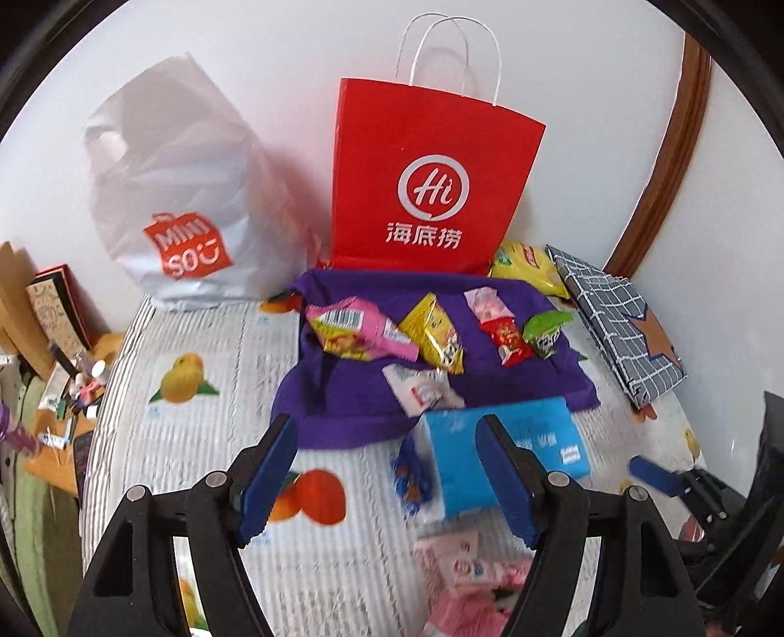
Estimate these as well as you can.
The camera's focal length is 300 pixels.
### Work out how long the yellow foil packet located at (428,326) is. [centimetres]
8.2 centimetres

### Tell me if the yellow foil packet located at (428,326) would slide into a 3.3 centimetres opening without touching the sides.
no

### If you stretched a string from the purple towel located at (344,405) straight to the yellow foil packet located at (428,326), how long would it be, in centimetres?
12.0 centimetres

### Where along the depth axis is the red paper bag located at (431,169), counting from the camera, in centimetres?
29.4 centimetres

